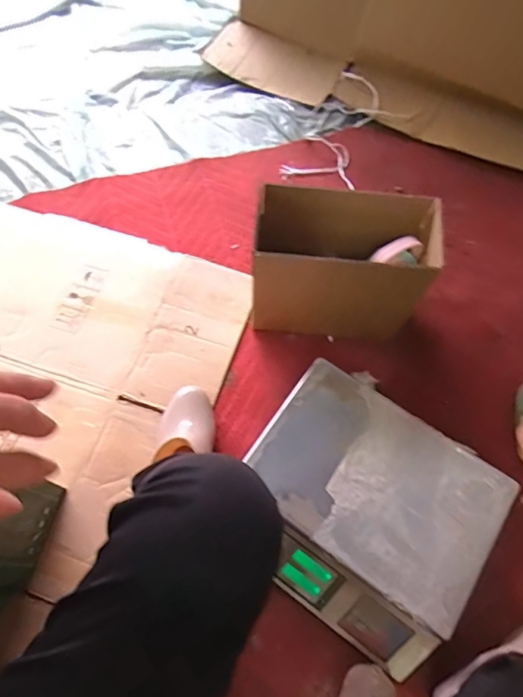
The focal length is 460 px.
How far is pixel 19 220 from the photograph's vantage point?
38.65 inches

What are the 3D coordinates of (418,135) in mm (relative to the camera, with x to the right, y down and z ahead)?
(366, -496, 1080)

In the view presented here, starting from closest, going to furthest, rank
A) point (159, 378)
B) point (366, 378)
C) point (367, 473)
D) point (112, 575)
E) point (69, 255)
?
point (112, 575), point (367, 473), point (366, 378), point (159, 378), point (69, 255)

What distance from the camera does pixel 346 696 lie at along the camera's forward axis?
594 mm

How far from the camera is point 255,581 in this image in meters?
0.332

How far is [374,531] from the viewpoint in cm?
62.1

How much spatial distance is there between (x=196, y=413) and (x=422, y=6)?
1295 millimetres

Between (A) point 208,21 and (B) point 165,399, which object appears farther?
(A) point 208,21

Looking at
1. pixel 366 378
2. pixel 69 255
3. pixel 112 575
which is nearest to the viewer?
pixel 112 575

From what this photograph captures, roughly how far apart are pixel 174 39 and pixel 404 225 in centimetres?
90.7

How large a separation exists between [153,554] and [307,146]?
3.171 feet

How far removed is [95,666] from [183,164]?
992 millimetres

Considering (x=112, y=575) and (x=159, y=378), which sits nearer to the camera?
(x=112, y=575)

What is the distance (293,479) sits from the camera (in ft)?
2.135

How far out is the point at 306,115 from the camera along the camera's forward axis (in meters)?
1.098

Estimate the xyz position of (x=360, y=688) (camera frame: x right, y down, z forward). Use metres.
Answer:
(0.125, 0.429, 0.586)

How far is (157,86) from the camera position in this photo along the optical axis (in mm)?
1189

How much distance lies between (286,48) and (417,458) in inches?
45.68

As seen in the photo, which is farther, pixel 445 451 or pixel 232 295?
pixel 232 295

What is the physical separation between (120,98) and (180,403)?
0.856 m

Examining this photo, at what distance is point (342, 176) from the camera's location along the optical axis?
1.038m

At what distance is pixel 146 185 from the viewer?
40.42 inches

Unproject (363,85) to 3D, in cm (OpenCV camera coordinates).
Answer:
(24.9, -64.1, 113.3)
